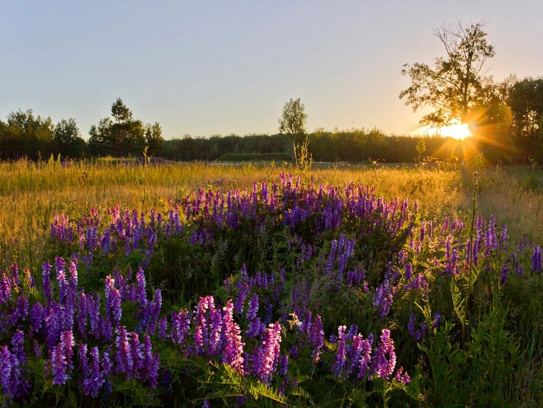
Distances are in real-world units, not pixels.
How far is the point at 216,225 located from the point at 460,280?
2541 millimetres

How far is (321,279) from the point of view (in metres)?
2.93

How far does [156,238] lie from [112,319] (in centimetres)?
185

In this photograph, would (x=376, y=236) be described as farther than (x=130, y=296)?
Yes

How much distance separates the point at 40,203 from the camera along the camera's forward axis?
7.78m

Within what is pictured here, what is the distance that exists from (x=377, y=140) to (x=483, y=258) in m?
66.3

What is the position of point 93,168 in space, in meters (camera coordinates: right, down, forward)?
(-6.61, -1.33, 15.08)

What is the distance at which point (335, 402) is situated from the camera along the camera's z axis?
1928 mm

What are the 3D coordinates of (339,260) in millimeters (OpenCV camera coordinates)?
(585, 486, 3409)

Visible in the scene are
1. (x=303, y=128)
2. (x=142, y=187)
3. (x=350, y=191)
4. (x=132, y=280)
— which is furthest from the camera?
(x=303, y=128)

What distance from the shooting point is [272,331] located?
5.42ft

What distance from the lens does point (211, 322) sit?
1.79 m

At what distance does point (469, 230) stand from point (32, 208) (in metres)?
7.18

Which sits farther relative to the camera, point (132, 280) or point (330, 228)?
point (330, 228)

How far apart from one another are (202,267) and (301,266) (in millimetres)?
982

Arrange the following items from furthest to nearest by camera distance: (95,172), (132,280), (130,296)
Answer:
(95,172), (132,280), (130,296)

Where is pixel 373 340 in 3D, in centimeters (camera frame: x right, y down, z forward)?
(62, 83, 242)

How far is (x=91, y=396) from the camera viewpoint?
1.82 metres

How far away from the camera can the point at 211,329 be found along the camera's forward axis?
179 cm

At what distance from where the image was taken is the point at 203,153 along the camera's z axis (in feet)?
254

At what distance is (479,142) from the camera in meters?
35.7

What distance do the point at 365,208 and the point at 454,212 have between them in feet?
7.03

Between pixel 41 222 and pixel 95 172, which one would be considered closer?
pixel 41 222
